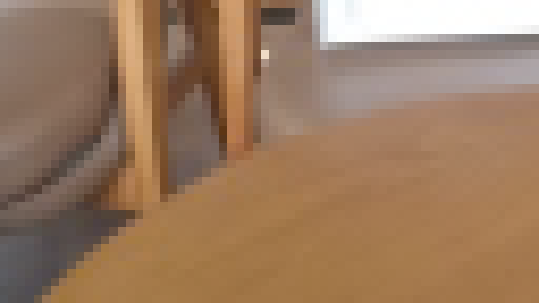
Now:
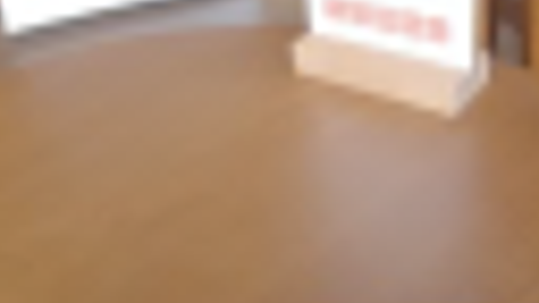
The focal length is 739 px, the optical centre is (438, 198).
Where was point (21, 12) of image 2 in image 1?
[340, 24]
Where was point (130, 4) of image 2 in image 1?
[459, 36]
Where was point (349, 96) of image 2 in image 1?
out of view
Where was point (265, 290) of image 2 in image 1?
out of view
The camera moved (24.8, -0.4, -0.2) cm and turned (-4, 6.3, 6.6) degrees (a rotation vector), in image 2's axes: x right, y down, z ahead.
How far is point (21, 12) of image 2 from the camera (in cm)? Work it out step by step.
Match in image 1: (340, 24)
Lens distortion: too large to triangulate
Estimated depth ≈ 67.2 cm
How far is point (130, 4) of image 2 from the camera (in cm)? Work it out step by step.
Match in image 1: (459, 36)
Lens distortion: too large to triangulate
Estimated depth ≈ 72.3 cm
